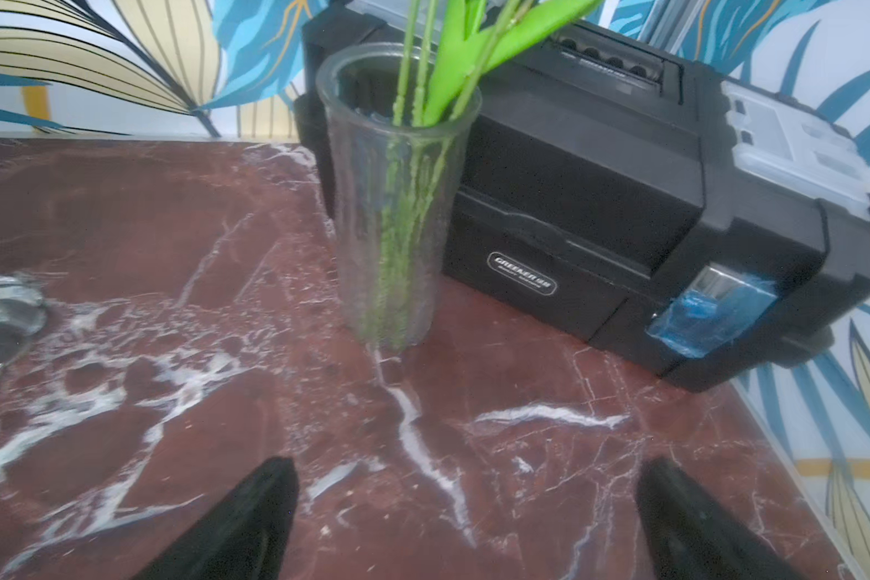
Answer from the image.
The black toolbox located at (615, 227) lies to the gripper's right.
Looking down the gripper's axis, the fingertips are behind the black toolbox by seventeen centimetres.
